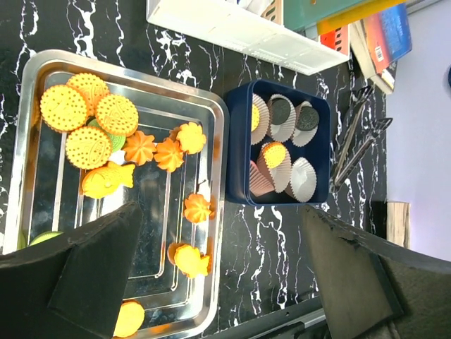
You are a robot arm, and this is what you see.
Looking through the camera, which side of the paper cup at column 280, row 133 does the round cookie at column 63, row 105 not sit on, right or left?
right

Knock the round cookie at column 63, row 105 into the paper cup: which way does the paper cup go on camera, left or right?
right

